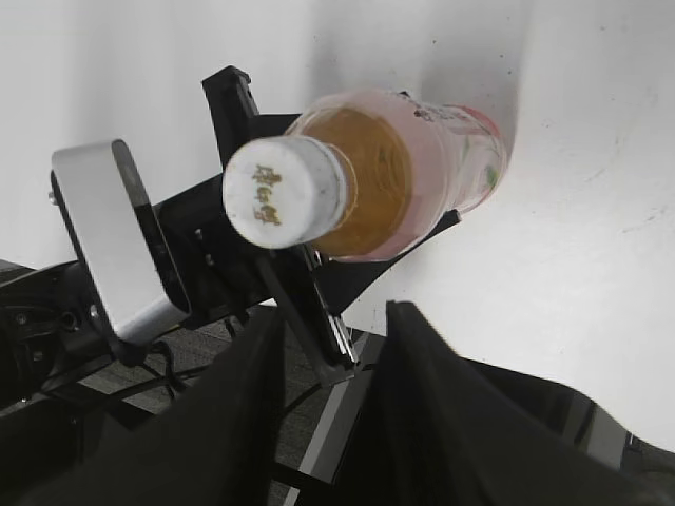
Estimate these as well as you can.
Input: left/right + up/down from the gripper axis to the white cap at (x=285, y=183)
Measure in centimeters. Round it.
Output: 1 to the left, 3 up
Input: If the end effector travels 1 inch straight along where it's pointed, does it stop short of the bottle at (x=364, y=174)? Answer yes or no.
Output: Yes
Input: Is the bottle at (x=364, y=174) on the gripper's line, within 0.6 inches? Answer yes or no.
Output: No
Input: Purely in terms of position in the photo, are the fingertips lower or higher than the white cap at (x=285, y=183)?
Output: Lower
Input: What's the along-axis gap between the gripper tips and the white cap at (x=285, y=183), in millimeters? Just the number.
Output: 17
